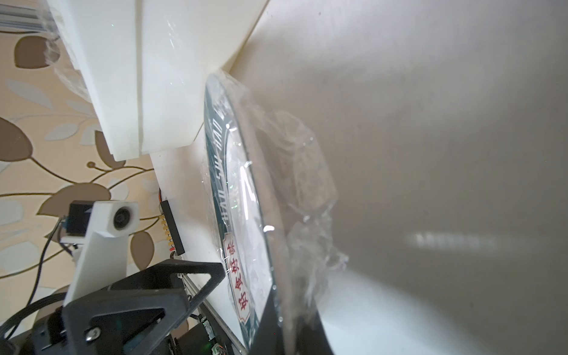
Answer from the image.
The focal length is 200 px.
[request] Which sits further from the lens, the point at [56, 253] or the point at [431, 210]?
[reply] point at [56, 253]
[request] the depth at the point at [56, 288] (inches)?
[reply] 22.2
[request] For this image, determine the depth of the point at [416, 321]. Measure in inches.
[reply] 3.2
